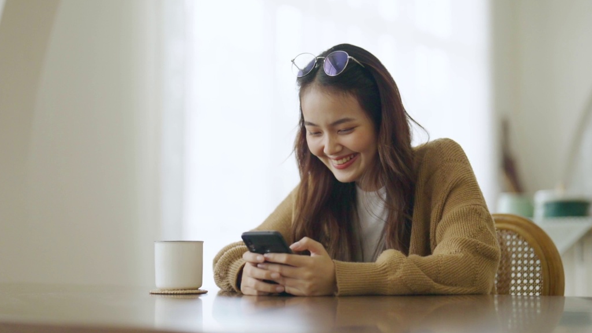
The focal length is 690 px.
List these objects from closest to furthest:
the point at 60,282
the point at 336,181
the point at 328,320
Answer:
the point at 328,320
the point at 336,181
the point at 60,282

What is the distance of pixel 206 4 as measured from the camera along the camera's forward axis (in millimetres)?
2898

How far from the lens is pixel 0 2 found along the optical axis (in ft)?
7.19

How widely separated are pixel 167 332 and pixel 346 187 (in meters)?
1.13

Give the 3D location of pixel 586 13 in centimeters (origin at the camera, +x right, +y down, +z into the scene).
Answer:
(228, -121, 540)

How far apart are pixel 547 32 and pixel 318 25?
289 cm

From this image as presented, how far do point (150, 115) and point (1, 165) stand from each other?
2.10 ft

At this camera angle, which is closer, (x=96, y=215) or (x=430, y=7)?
(x=96, y=215)

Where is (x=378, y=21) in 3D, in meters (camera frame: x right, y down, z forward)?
(0.49, -0.86, 4.08)

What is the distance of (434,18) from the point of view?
467cm

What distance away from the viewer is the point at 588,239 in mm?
3701

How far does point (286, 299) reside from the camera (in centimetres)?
104

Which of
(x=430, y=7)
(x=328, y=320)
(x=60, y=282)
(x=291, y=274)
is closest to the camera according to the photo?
(x=328, y=320)

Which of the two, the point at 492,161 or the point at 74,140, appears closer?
the point at 74,140

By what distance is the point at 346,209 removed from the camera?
1666 mm

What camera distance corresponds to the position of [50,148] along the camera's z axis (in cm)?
243

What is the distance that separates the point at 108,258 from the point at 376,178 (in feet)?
4.55

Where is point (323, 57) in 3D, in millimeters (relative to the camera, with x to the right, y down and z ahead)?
(62, -246, 1548)

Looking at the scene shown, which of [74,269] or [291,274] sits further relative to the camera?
[74,269]

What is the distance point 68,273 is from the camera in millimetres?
2448

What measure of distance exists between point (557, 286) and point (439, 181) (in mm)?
324

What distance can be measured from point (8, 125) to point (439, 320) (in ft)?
6.31

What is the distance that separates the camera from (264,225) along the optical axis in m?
1.66
